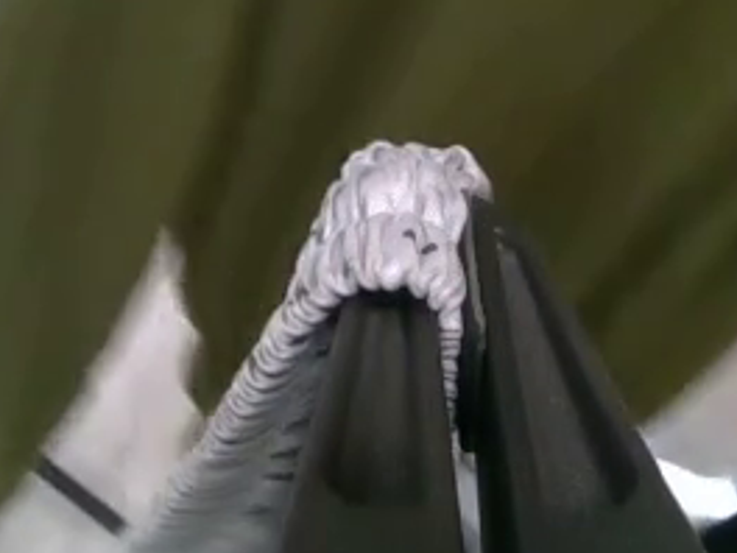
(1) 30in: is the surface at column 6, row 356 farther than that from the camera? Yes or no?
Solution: no
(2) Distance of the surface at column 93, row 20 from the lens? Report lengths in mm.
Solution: about 267mm
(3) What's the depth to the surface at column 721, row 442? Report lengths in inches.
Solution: about 49.4in
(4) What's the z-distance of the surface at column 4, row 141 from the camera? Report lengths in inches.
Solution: about 11.6in
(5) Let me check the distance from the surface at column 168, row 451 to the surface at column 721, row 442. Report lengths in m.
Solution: about 0.752m
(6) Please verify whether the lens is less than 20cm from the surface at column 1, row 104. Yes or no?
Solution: no
